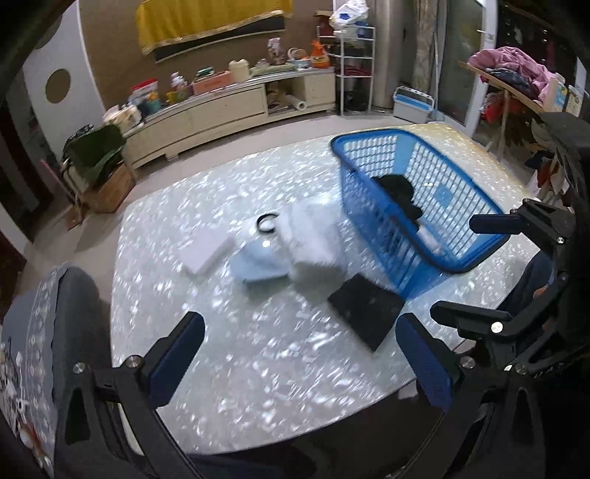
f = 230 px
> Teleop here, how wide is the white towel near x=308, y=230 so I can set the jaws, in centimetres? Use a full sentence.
A gripper closing on the white towel near x=308, y=230 needs an opening of about 8.7 centimetres.
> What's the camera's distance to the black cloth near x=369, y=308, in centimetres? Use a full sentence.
Along the camera's viewing axis, the black cloth near x=369, y=308 is 29.1 centimetres out.
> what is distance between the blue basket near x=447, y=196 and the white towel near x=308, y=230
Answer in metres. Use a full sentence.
The direct distance between the blue basket near x=447, y=196 and the white towel near x=308, y=230 works out to 0.243 metres.
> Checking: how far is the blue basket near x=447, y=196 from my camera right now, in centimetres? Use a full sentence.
The distance from the camera to the blue basket near x=447, y=196 is 31.3 centimetres.
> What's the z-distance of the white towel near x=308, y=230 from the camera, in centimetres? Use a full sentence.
The white towel near x=308, y=230 has a depth from the camera of 34.4 centimetres.
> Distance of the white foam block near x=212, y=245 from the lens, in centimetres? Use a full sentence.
The depth of the white foam block near x=212, y=245 is 36.0 centimetres.
